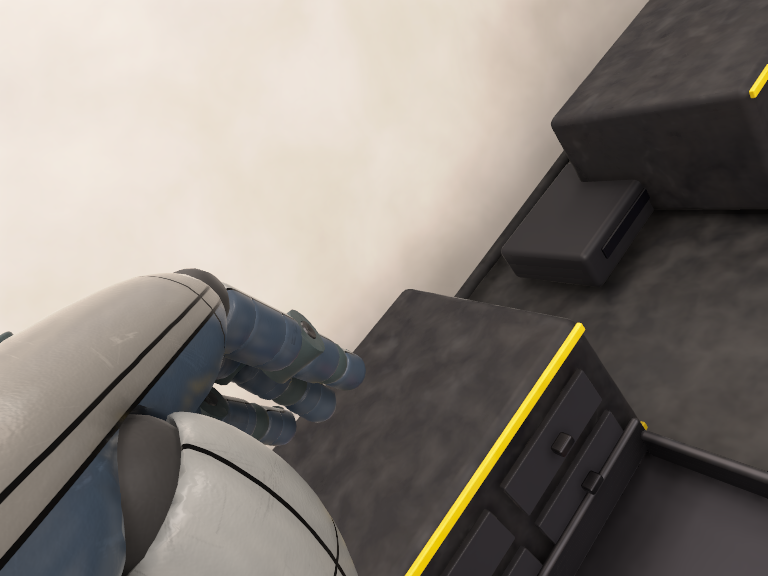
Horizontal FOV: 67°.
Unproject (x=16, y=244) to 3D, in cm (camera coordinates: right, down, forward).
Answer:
(-76.0, -9.0, 119.4)

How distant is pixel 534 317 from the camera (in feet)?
2.264

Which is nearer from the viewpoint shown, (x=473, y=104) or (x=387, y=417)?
(x=387, y=417)

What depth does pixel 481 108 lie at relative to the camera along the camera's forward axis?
1.834 metres

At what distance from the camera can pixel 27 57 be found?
116.9 centimetres

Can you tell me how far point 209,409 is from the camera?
171 millimetres

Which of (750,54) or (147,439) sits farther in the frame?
(750,54)

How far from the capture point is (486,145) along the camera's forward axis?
6.108 feet

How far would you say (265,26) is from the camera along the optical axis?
1.427m

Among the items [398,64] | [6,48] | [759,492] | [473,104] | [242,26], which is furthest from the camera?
[473,104]

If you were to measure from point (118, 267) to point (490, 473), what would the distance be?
40.53 inches

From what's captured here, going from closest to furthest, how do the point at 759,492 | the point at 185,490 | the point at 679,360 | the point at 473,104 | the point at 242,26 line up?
1. the point at 185,490
2. the point at 759,492
3. the point at 679,360
4. the point at 242,26
5. the point at 473,104

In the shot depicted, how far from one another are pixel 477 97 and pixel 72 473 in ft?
6.203

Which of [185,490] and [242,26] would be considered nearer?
[185,490]

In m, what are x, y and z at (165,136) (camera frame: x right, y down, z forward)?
(-0.503, -0.349, 1.329)

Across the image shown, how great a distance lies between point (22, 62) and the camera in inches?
45.88

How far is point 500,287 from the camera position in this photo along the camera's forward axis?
1.168 meters

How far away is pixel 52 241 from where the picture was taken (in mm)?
1228

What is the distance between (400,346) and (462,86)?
1218 mm

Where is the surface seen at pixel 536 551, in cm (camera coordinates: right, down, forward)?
(17.3, 29.9, 65.4)

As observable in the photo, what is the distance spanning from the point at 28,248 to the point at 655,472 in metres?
1.224

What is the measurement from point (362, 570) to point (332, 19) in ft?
4.508

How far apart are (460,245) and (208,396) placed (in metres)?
1.708
